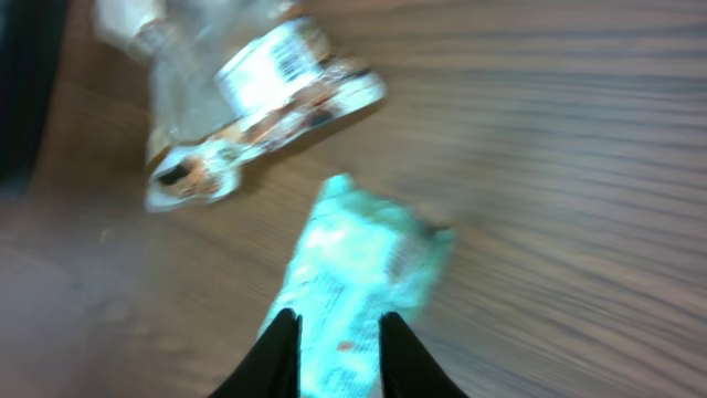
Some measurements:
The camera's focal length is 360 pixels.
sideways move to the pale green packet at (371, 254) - 1.1 cm to the right
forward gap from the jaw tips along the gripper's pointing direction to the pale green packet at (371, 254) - 9.4 cm
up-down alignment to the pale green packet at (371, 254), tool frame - 3.9 cm down
